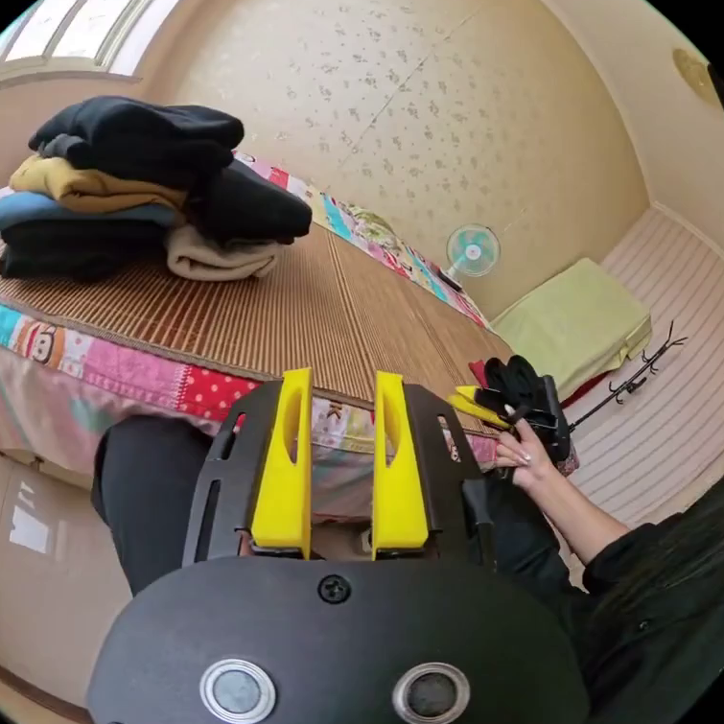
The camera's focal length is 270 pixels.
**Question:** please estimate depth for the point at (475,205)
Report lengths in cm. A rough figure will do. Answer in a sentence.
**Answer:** The depth of the point at (475,205) is 200 cm.

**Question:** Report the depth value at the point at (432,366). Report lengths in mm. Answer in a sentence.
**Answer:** The camera is separated from the point at (432,366) by 808 mm.

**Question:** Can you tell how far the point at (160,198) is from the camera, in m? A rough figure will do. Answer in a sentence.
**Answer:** The depth of the point at (160,198) is 0.32 m.

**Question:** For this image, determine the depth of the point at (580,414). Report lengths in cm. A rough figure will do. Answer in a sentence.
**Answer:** The point at (580,414) sits 234 cm from the camera.

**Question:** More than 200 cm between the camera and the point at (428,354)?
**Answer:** nope

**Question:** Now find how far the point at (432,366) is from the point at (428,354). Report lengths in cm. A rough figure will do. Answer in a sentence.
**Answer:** A string stretched from the point at (428,354) to the point at (432,366) would measure 6 cm.

